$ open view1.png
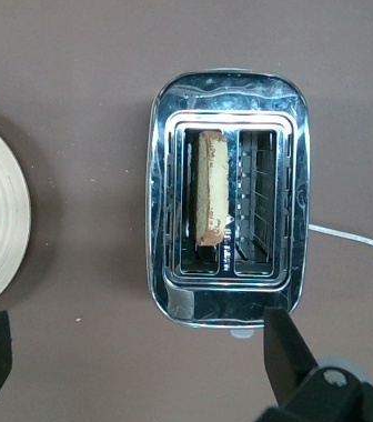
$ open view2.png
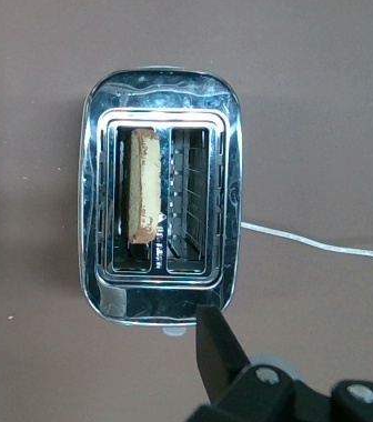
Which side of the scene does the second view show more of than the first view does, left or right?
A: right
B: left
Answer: A
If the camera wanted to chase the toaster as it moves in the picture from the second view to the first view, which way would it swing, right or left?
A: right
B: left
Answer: A
